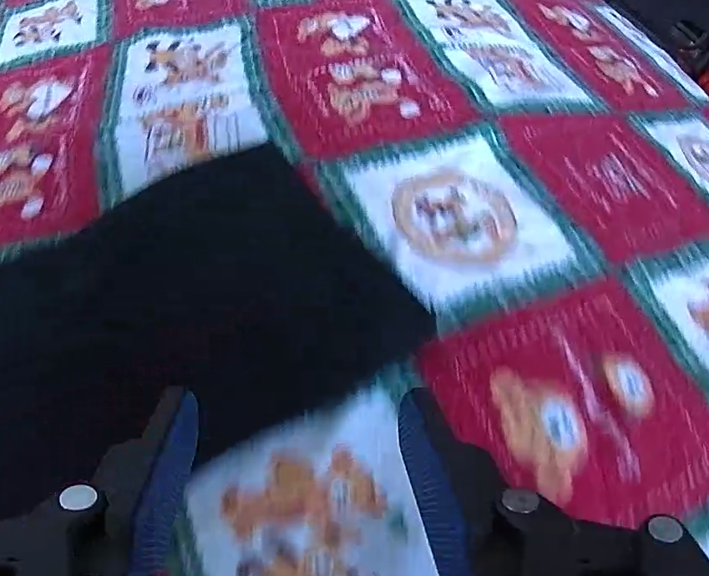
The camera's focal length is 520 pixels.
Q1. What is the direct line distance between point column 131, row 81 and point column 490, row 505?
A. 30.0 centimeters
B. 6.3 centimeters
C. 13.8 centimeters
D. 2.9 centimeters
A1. A

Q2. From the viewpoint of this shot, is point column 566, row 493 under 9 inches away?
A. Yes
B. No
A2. A

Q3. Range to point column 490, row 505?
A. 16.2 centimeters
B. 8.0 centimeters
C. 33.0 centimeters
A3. B

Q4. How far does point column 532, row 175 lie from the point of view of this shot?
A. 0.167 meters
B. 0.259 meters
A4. B

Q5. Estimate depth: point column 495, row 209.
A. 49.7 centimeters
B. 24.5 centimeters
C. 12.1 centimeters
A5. B

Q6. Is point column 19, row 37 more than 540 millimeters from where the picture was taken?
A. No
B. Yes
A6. A

